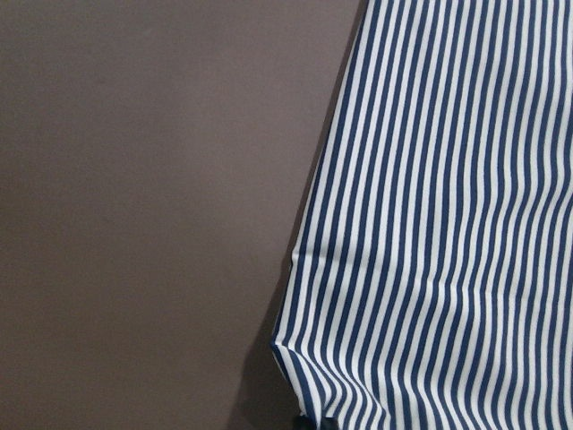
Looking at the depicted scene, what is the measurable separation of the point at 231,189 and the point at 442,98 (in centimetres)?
11.3

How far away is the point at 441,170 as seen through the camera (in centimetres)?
20.3

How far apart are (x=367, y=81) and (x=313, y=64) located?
0.028 meters

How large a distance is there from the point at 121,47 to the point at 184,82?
0.035m

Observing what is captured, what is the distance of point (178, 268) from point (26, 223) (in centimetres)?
7.3

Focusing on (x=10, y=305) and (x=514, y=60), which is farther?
(x=514, y=60)

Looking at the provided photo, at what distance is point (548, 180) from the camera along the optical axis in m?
0.202

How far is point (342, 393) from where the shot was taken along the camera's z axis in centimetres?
17.3

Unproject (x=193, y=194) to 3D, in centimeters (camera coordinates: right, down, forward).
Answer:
(-4.4, -1.1, 19.7)

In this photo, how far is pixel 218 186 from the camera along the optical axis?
0.198 metres

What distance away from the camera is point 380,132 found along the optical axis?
20.2cm

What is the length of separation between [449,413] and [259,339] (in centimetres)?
9.4

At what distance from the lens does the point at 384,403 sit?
18.7 cm

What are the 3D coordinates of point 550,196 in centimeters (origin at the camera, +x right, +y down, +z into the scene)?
(12.8, -1.0, 20.2)

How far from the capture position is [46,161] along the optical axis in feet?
0.639

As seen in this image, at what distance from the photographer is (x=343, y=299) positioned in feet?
0.622

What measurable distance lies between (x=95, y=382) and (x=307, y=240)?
11.5 cm

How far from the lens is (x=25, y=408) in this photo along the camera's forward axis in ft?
0.605

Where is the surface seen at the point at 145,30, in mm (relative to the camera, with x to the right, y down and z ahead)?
(-69, -91, 203)
